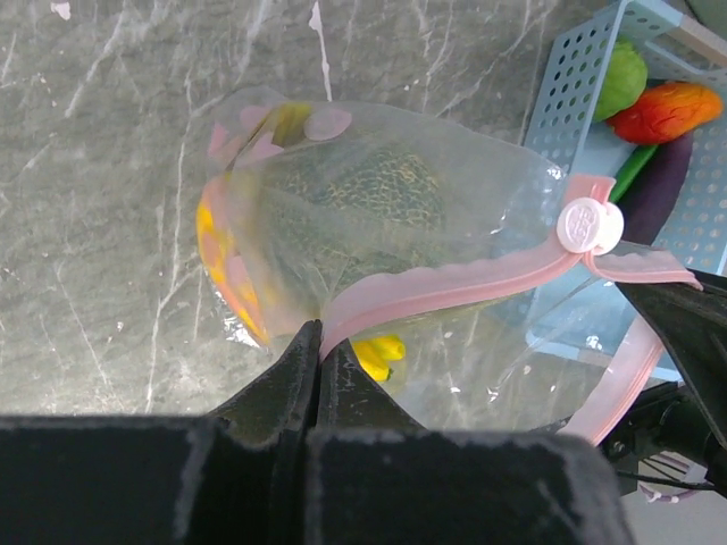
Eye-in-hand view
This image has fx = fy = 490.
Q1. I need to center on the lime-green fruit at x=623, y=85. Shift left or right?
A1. right

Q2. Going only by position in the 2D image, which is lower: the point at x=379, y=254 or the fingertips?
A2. the fingertips

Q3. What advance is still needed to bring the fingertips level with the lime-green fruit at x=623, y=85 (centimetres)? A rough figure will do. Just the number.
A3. 30

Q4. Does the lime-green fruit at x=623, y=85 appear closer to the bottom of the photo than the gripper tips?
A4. no

